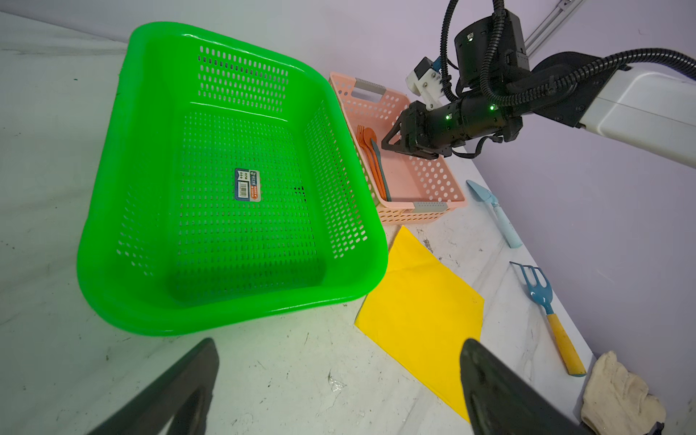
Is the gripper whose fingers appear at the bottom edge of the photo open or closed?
It is open.
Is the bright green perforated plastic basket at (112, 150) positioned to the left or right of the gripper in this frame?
left
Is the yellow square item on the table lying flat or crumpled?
The yellow square item is lying flat.
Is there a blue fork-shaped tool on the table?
Yes, there is a blue fork-shaped tool on the table.
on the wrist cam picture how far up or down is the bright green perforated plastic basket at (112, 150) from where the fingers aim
A correction of 4.0 cm up.
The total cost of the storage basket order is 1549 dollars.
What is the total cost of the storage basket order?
The total cost of the order is 1549 dollars.
